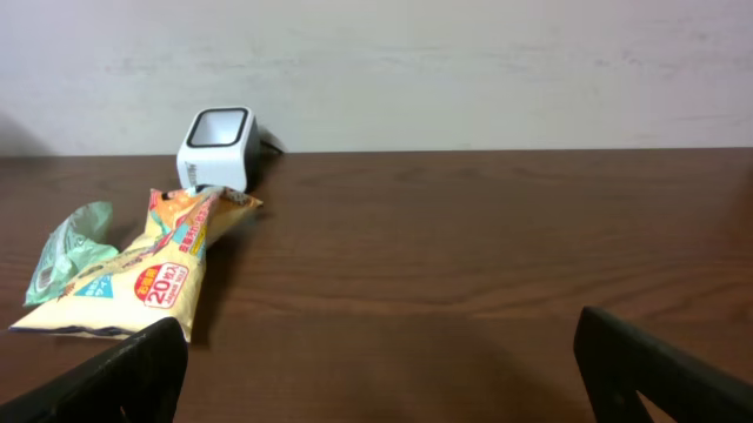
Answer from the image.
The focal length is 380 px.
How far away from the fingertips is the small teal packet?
369 mm.
